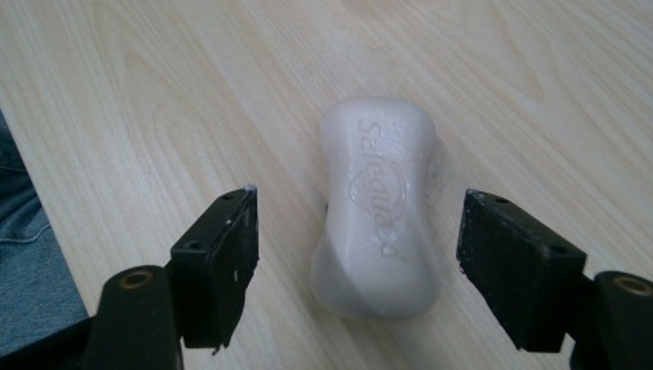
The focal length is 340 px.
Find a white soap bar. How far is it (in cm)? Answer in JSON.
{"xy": [373, 273], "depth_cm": 12.0}
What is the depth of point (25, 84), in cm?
17.8
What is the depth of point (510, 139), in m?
0.165
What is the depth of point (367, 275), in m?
0.120
